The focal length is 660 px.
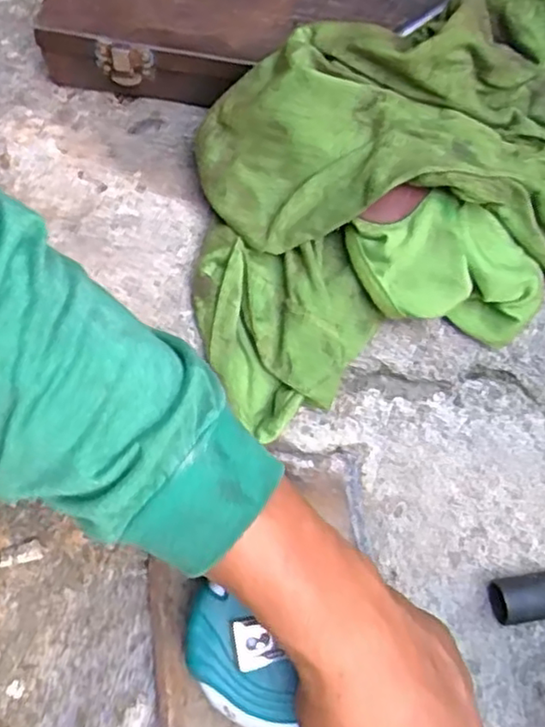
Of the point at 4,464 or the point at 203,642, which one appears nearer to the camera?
the point at 4,464

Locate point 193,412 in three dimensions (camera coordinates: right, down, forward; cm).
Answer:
(-3.3, 2.0, 27.6)

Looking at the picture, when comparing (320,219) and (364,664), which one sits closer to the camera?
(364,664)

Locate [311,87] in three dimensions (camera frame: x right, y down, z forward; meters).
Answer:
(0.022, -0.158, 0.369)

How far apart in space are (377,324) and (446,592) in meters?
0.167

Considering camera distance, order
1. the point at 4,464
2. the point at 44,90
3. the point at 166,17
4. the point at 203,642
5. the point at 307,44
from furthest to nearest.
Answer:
1. the point at 44,90
2. the point at 166,17
3. the point at 307,44
4. the point at 203,642
5. the point at 4,464

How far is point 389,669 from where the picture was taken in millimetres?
286

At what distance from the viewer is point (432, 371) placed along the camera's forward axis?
0.426 m

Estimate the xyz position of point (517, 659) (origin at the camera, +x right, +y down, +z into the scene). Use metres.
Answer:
(0.144, 0.173, 0.401)

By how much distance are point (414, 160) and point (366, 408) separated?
0.526 feet

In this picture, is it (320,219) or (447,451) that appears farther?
(447,451)

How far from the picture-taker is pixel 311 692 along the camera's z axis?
287 millimetres

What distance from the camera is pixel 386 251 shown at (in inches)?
14.65

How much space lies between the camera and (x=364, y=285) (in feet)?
1.276

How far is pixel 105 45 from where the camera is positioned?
41.3 centimetres

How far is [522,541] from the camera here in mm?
421

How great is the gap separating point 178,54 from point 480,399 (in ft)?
0.976

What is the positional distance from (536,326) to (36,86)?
38.4cm

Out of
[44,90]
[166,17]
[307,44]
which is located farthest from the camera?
[44,90]

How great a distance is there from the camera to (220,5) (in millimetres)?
434

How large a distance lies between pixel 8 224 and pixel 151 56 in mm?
214

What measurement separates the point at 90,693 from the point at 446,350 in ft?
0.948

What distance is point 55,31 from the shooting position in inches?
16.39
